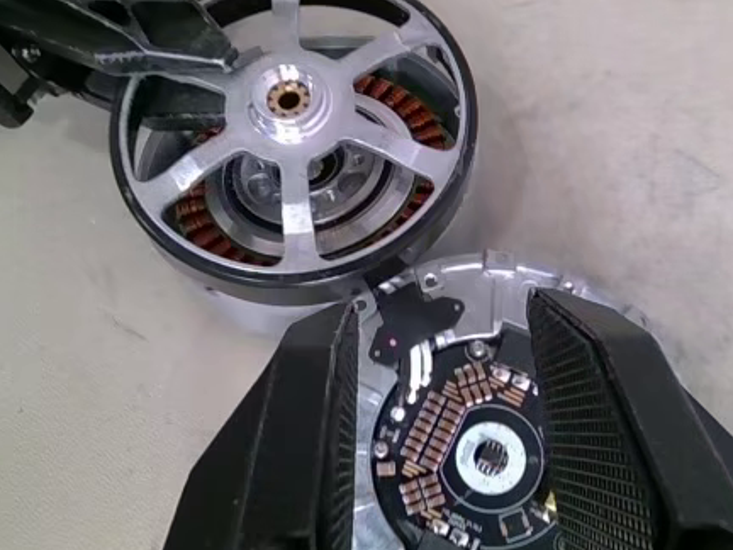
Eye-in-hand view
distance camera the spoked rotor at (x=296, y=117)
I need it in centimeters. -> 15.7 centimeters.
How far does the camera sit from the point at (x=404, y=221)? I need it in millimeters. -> 162 millimeters.
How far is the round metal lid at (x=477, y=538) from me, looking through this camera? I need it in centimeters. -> 14.9 centimeters.
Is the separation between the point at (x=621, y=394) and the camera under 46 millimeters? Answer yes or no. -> No.
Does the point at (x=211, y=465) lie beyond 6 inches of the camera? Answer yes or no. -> No.
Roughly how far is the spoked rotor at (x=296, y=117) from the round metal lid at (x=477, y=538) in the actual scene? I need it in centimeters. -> 10.5 centimeters.
